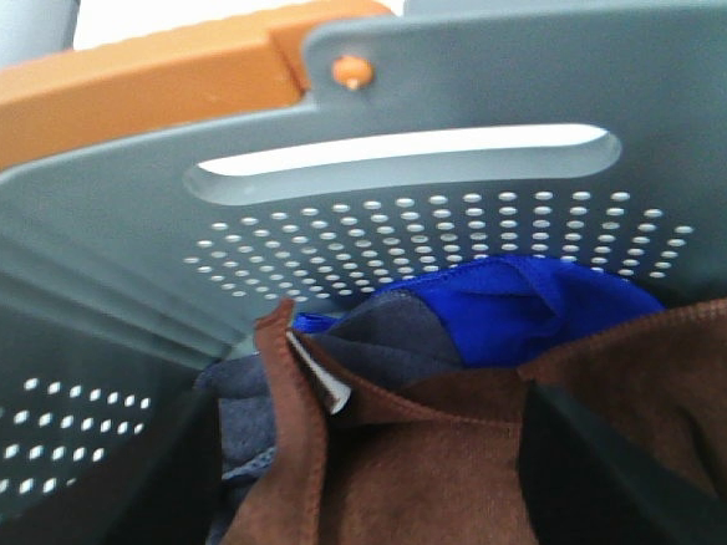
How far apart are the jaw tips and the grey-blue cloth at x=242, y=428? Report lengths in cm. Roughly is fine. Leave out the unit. 13
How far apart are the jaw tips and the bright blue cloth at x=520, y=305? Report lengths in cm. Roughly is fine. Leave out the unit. 13
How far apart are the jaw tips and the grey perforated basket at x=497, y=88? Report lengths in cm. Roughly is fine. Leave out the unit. 8
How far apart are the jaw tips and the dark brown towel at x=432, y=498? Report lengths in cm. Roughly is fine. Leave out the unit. 8
